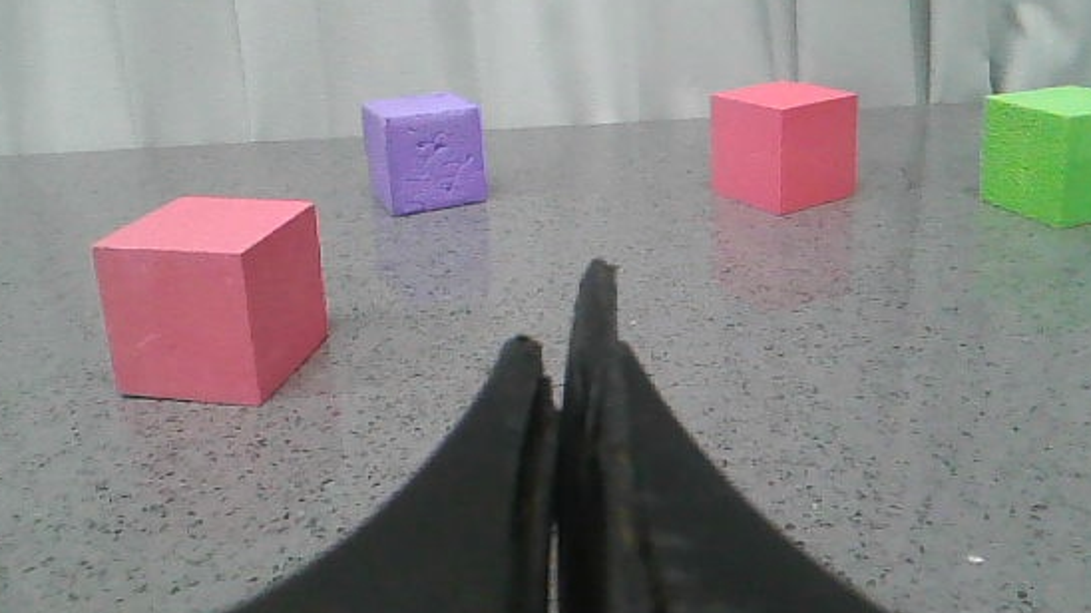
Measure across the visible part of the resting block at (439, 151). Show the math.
True size: about 7.0 cm
Edge pixels: (368, 160), (483, 146)
Size in the image = sqrt((483 - 368)^2 + (160 - 146)^2) = 116 px
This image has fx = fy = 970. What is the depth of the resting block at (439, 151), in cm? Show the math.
Depth = focal length * true size / size in the image = 970 * 7.0 / 116 = 58.5 cm
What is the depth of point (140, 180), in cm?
68.9
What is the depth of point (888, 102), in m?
0.804
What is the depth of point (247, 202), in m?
0.406
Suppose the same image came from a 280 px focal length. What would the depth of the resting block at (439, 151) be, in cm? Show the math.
Depth = focal length * true size / size in the image = 280 * 7.0 / 116 = 16.9 cm
